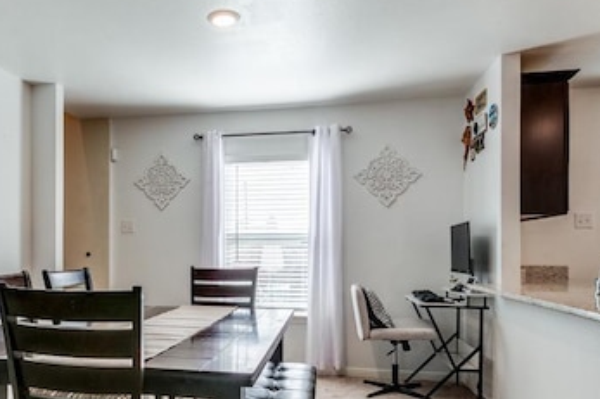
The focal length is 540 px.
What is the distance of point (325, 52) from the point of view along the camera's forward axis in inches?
137

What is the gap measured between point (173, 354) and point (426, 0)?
82.1 inches

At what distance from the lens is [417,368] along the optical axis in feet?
14.7

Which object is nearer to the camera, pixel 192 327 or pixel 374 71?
pixel 192 327

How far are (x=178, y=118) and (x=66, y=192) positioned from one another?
1274mm

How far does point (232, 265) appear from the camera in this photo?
188 inches

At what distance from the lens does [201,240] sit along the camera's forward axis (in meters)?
4.72

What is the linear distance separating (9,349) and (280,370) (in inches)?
59.4

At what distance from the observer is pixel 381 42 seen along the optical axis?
336 centimetres

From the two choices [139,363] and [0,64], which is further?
[0,64]

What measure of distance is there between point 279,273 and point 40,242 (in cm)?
204

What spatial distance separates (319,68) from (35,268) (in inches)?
99.1

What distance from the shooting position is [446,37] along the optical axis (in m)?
3.34

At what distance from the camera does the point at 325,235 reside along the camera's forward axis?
460 cm

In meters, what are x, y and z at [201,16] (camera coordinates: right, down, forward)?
(-0.52, -0.95, 2.80)

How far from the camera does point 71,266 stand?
15.6 ft

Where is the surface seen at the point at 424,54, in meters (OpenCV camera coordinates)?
(0.75, -0.90, 3.62)

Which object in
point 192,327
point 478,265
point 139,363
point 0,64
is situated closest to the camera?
point 139,363

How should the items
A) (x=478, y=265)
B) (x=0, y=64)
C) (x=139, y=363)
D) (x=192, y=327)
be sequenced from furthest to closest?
(x=478, y=265) > (x=0, y=64) > (x=192, y=327) > (x=139, y=363)

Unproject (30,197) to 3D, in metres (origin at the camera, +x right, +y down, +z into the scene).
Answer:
(-2.03, -0.02, 3.79)

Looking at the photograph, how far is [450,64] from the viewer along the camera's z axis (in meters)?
3.85

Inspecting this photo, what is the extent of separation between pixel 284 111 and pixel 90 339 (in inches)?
144

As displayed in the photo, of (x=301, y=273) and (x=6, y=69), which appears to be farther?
(x=301, y=273)
